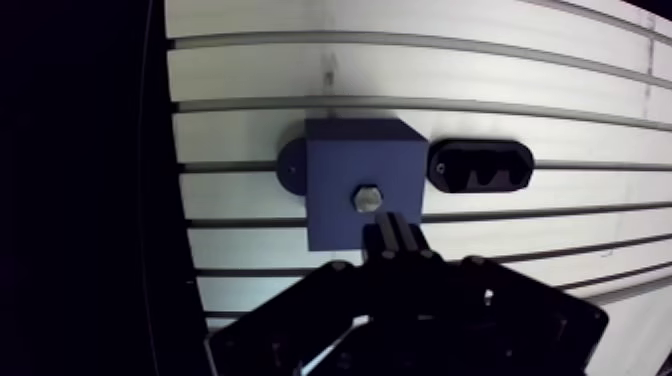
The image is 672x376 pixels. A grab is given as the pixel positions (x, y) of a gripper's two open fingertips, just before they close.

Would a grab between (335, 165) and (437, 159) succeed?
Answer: No

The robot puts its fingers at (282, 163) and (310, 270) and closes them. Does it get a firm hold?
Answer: No

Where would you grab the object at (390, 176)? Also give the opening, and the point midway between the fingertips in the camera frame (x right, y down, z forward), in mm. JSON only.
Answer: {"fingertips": [[344, 112], [365, 231]], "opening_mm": 88, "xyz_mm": [24, -11, 263]}

